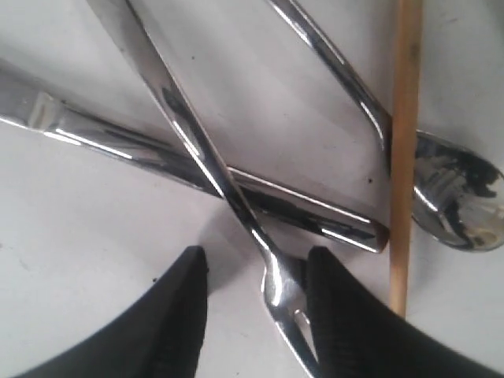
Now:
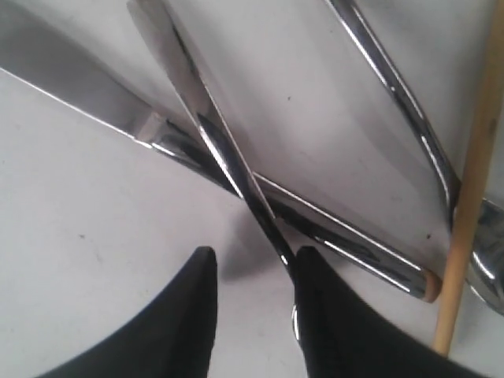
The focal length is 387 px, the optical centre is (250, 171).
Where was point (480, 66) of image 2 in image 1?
out of view
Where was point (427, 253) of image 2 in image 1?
[371, 197]
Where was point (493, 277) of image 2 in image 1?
[437, 209]
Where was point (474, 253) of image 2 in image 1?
[415, 187]
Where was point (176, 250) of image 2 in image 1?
[106, 240]
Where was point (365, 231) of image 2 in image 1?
[303, 186]
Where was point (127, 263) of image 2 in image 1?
[56, 264]
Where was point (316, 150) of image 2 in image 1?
[236, 108]
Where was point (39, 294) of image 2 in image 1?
out of view
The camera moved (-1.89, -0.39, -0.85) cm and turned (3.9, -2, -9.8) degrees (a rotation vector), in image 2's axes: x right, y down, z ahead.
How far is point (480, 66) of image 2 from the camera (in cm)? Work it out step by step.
In image 1: out of view, so can't triangulate
Depth by eye ≈ 12.6 cm
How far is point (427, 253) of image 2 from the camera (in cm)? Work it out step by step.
In image 1: (371, 197)
Lens distortion: small
Without the rotation = (371, 197) rotated by (-3.9, 2, 9.8) degrees = (378, 246)
Parallax in x = 378 - 427 = -49 px
Pixels from centre = 378 - 250 = 128 px
Depth = (focal length × move right - pixels from centre × move ahead) / parallax = (387 × (-1.89) - 128 × (-0.85)) / (-49) = (-731.43 - (-108.8)) / (-49) = -622.63 / (-49) = 12.7 cm
